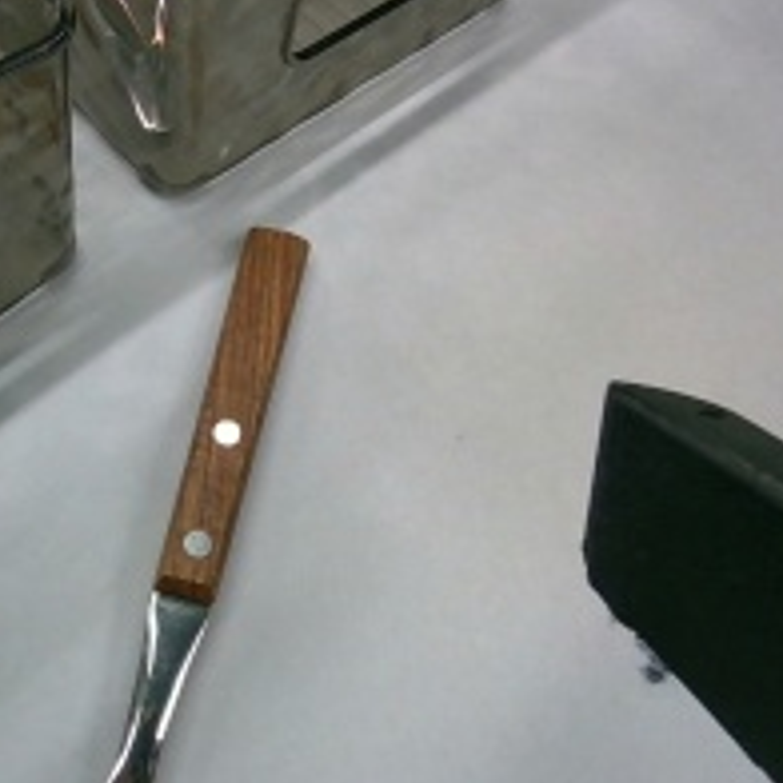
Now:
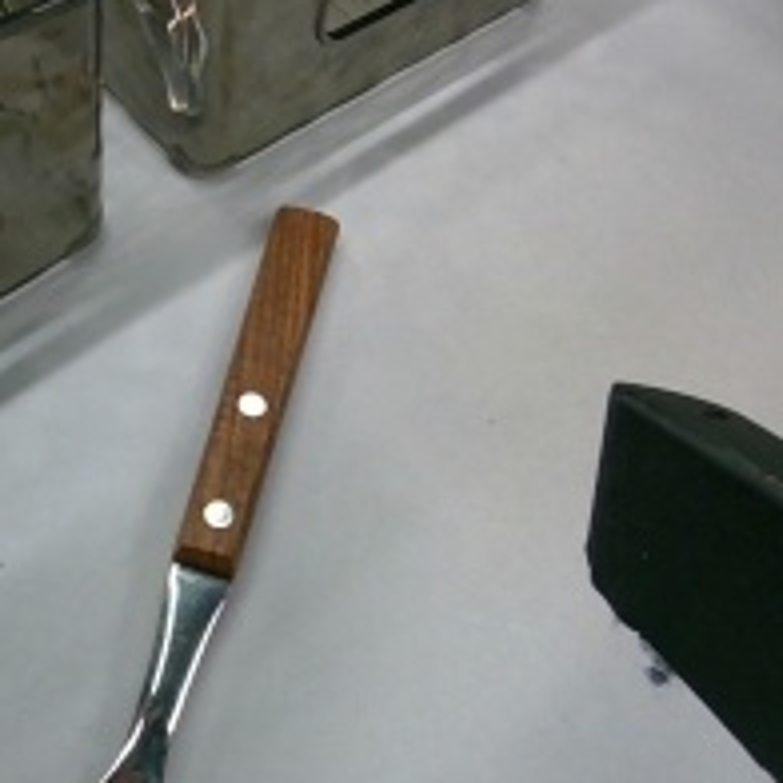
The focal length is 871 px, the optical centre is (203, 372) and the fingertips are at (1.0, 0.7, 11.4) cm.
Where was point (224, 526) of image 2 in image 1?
[203, 555]
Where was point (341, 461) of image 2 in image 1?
[316, 481]
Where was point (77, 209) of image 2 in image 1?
[52, 237]
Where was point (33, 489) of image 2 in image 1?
[17, 521]
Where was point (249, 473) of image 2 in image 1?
[226, 501]
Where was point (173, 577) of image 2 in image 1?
[154, 606]
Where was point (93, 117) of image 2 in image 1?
[65, 151]
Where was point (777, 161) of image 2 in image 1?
[736, 163]
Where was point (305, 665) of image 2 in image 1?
[283, 684]
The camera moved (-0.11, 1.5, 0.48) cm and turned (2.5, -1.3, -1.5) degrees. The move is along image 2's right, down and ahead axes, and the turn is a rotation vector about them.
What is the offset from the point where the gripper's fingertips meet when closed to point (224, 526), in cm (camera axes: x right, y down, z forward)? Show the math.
Match in image 1: (203, 555)
Lens distortion: small
Without the rotation = (203, 555) rotated by (-2.5, 1.3, 1.5) degrees = (218, 595)
Disparity in y = 595 - 526 = 69 px
Pixels from centre = 595 - 372 = 223 px
Depth = (focal length × move down - pixels from centre × move ahead) / disparity = (871 × 1.5 - 223 × 0.48) / 69 = (1306.5 - 107.04) / 69 = 1199.46 / 69 = 17.4 cm
Right of the camera = (x - centre x) × depth / focal length = (224 - 203) × 17.4 / 871 = 0.4 cm
Down from the camera = (y - centre y) × depth / focal length = (526 - 372) × 17.4 / 871 = 3.1 cm
From the fingertips = (right, down, depth) - fingertips = (0.4, 3.1, 17.4) - (1.0, 0.7, 11.4) = (-0.6, 2.4, 6.0) cm
Between the fingers? no
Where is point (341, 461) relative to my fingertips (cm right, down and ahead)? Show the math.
Match in image 1: (316, 481)
Lens distortion: small
Without the rotation = (316, 481) rotated by (-2.5, 1.3, 1.5) degrees = (334, 523)
Disparity in y = 523 - 461 = 62 px
Pixels from centre = 523 - 372 = 151 px
Depth = (focal length × move down - pixels from centre × move ahead) / disparity = (871 × 1.5 - 151 × 0.48) / 62 = (1306.5 - 72.48) / 62 = 1234.02 / 62 = 19.9 cm
Right of the camera = (x - centre x) × depth / focal length = (341 - 203) × 19.9 / 871 = 3.2 cm
Down from the camera = (y - centre y) × depth / focal length = (461 - 372) × 19.9 / 871 = 2.0 cm
From the fingertips = (right, down, depth) - fingertips = (3.2, 2.0, 19.9) - (1.0, 0.7, 11.4) = (2.2, 1.3, 8.5) cm
Between the fingers? no
